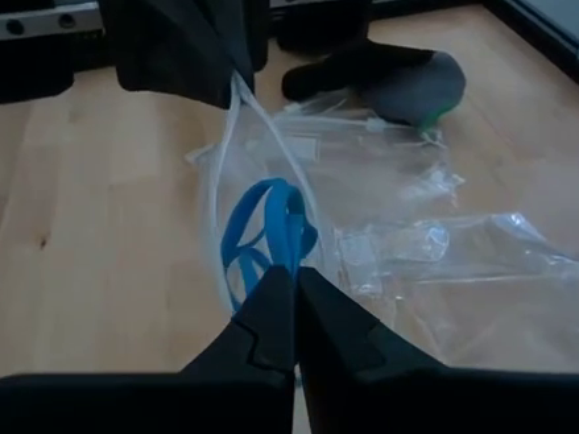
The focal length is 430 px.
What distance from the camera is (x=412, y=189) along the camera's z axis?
0.34 m

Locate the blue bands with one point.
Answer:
[263,235]

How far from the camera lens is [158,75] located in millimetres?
179

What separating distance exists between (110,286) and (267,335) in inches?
9.66

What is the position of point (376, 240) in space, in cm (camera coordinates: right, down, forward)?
(5.9, 1.6, 30.5)

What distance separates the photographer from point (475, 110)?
0.39 metres

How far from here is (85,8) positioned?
16.9 cm

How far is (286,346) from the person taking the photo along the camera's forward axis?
0.07 metres

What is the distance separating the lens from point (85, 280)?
0.28 m

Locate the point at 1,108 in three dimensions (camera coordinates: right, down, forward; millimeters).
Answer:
(-300, -113, 416)

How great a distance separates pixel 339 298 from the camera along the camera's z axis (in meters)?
0.09

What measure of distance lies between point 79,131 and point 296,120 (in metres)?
0.20

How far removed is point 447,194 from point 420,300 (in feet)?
0.31

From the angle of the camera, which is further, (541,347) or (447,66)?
(447,66)

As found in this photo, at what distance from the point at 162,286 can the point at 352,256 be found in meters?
0.13

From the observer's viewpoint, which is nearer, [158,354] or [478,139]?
[158,354]

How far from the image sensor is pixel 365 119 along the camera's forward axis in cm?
38.2
